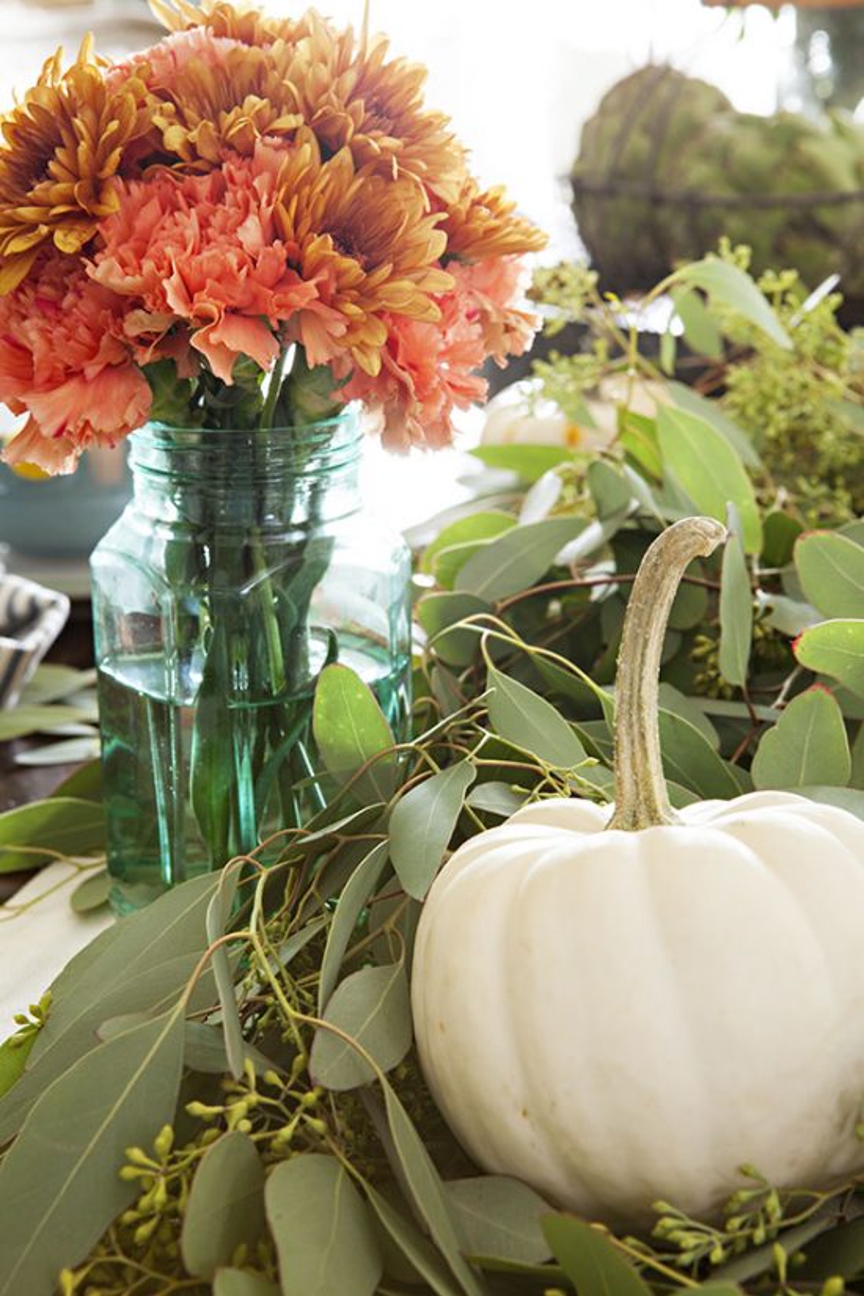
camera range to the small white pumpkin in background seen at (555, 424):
125cm.
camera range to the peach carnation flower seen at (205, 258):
68cm.
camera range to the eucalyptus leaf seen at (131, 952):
68cm.
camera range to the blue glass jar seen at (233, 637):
76cm.
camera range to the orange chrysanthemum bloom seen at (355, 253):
70cm.
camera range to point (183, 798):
77cm.
